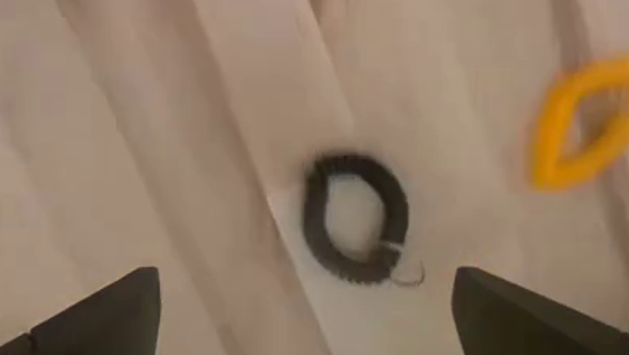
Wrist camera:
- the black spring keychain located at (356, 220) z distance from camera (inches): 8.9
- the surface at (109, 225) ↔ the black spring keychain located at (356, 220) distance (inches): 4.4
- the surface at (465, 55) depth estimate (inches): 8.4
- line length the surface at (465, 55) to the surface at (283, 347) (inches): 6.3
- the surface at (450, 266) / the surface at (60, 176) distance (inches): 7.2
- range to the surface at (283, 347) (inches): 10.0
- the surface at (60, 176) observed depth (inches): 8.5
